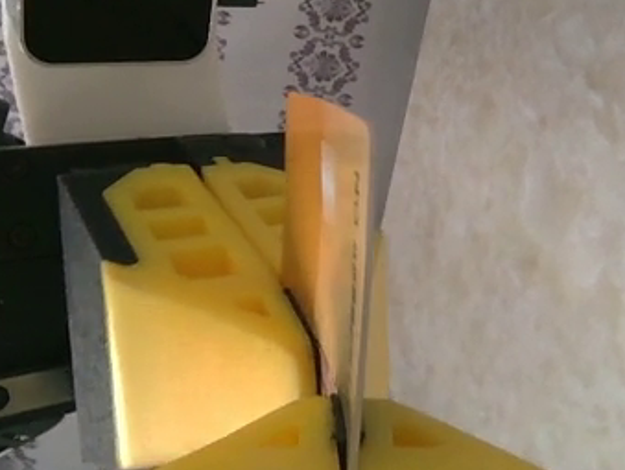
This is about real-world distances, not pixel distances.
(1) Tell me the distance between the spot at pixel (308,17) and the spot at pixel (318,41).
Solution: 1.0 inches
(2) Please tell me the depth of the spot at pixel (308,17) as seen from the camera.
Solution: 26.9 inches
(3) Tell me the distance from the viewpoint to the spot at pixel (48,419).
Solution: 7.0 inches
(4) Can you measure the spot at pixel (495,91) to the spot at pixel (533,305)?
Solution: 6.1 inches
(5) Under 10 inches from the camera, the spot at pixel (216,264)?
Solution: Yep
